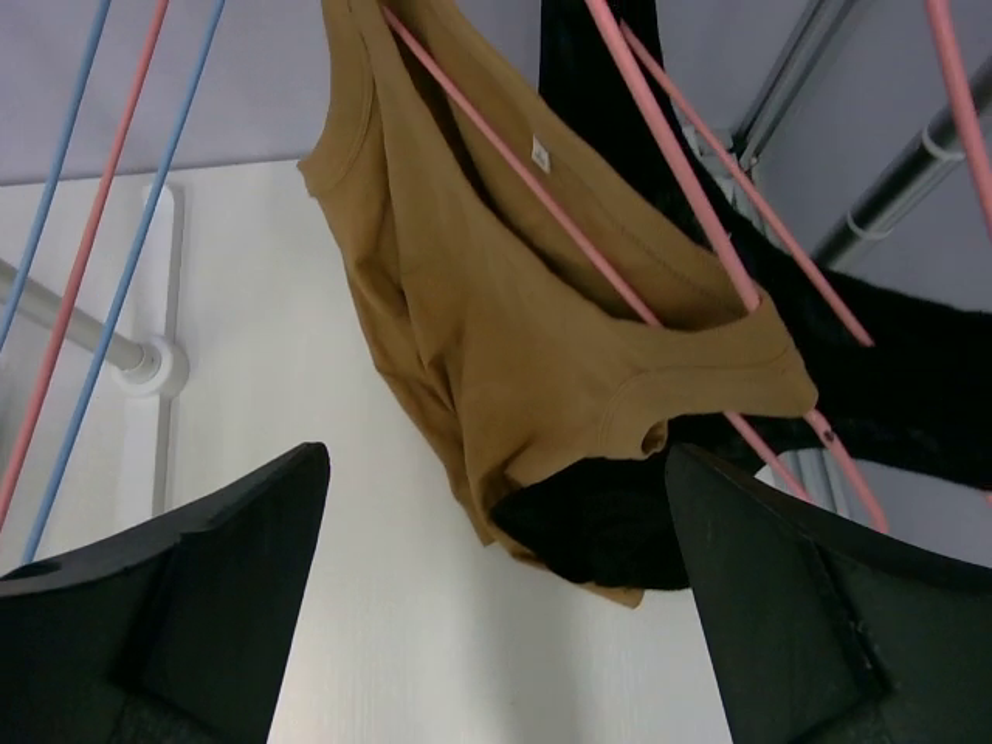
hand lateral shift for the mustard garment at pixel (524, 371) (cm; use signs: + is right):
2
lateral correction for the grey rack pole at pixel (927, 155):
right
